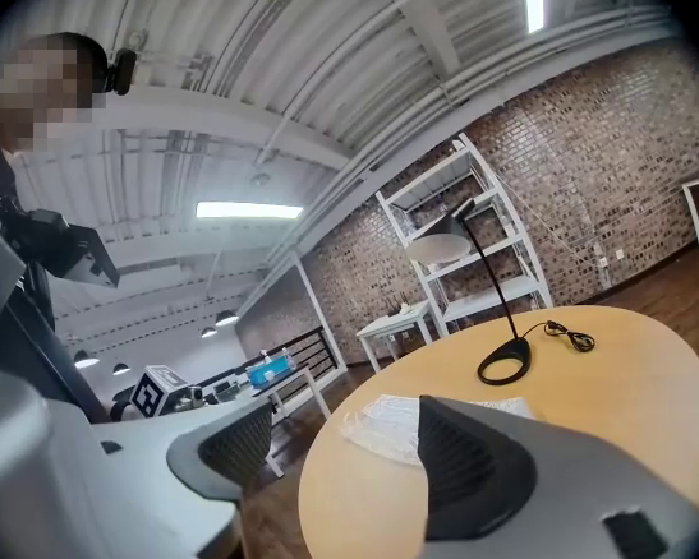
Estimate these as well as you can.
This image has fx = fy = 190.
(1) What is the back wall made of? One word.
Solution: Brick
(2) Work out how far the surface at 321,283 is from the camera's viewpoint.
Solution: The surface at 321,283 sits about 3.54 m away.
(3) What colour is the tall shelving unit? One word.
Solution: White
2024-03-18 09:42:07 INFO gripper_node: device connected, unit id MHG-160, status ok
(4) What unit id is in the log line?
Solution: MHG-160
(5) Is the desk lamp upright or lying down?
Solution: Upright
